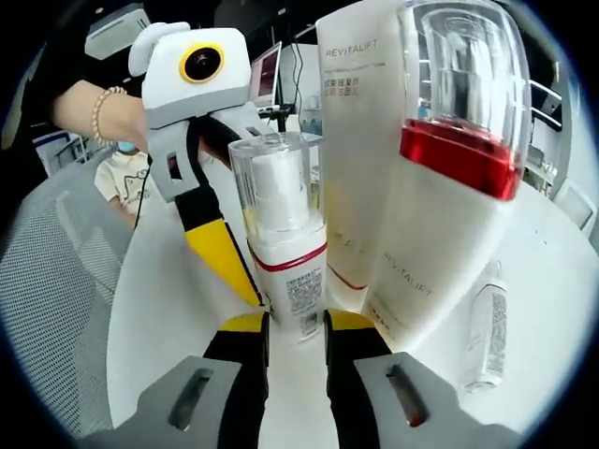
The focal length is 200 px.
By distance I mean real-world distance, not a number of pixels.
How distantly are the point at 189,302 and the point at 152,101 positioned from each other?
0.158 metres

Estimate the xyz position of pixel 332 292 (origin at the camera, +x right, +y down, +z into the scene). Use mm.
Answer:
(27, 51, 144)

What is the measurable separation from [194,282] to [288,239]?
14.8 cm

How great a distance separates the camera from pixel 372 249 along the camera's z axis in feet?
0.299

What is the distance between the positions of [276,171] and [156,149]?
93 millimetres

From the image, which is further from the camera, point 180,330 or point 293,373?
point 180,330

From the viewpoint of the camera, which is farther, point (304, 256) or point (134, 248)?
point (134, 248)

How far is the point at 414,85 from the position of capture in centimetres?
4.5

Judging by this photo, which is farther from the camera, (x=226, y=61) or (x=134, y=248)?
(x=134, y=248)

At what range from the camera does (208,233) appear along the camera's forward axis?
86mm

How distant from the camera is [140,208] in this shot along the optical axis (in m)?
0.331

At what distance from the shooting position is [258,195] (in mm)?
58

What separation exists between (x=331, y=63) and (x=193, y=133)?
9.9 centimetres

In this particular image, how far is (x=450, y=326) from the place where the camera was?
103mm

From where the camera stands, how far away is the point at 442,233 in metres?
0.041

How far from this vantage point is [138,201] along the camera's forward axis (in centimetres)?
60.5

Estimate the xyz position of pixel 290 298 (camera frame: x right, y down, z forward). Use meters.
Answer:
(-0.002, 0.030, 0.077)

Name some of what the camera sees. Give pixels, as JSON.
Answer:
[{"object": "beaded bracelet", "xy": [97, 104]}]
